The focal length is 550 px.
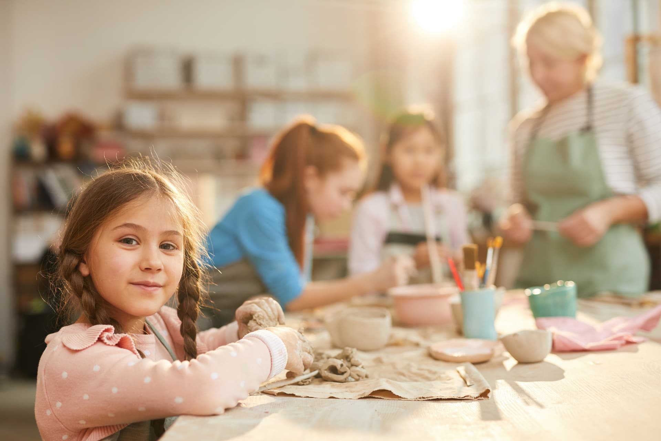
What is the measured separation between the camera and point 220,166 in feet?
15.9

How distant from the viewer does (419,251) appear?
1809 millimetres

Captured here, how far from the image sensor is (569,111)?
173cm

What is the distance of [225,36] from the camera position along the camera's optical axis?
198 inches

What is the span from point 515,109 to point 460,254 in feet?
6.90

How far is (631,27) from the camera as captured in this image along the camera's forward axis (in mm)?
2543

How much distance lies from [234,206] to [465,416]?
1178 mm

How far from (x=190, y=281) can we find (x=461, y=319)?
0.53 m

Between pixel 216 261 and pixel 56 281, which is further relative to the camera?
pixel 216 261

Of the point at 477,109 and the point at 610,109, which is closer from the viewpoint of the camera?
the point at 610,109

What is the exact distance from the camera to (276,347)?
0.75 metres

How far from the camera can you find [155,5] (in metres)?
4.95

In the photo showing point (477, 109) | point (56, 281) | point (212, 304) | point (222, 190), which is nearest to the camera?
point (56, 281)

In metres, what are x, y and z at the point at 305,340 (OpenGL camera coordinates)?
(-0.04, -0.18, -0.85)

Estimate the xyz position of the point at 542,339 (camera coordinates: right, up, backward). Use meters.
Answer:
(0.33, -0.18, -0.85)

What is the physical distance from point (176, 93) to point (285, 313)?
3.72 m

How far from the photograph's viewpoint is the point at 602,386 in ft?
2.38

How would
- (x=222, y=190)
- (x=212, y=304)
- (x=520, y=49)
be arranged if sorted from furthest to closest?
(x=222, y=190) → (x=520, y=49) → (x=212, y=304)

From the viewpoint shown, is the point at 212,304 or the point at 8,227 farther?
the point at 8,227

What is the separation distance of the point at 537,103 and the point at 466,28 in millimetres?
1117

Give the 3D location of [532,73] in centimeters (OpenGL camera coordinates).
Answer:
(65, 48, -179)

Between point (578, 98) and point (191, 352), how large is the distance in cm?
142

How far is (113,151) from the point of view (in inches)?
178
